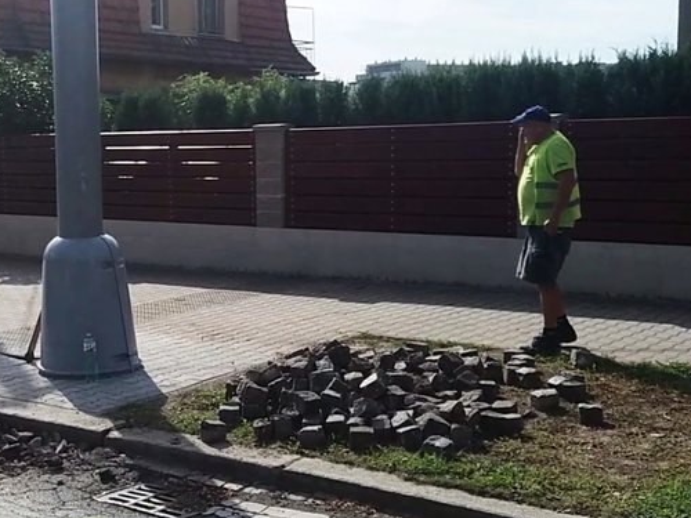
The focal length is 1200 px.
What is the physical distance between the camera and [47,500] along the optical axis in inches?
236

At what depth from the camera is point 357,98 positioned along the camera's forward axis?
1398 centimetres

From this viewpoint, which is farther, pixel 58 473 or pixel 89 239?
pixel 89 239

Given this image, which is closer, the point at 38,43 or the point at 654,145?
the point at 654,145

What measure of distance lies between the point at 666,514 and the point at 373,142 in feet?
25.5

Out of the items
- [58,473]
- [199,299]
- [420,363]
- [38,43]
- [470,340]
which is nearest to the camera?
[58,473]

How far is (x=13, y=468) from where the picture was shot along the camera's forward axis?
655cm

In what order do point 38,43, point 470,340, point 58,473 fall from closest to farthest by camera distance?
point 58,473
point 470,340
point 38,43

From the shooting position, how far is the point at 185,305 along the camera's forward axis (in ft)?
38.1

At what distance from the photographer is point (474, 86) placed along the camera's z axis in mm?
13143

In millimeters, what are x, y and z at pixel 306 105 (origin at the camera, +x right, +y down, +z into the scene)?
(-471, -1822, 14350)

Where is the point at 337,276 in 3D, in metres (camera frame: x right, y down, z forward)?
(-0.09, 0.19, 13.07)

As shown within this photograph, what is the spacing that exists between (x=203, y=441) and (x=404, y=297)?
5.20 metres

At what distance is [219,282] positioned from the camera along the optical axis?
1316 centimetres

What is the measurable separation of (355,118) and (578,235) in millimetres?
3538

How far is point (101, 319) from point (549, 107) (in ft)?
20.4

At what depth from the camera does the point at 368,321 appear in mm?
10500

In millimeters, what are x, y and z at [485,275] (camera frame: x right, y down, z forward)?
(1372, 164, 12100)

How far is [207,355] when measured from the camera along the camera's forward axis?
362 inches

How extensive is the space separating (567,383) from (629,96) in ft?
18.8

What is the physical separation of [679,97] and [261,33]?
57.5ft

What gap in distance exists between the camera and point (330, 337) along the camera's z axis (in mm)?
9758

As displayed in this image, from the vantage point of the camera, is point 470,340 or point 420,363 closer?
point 420,363
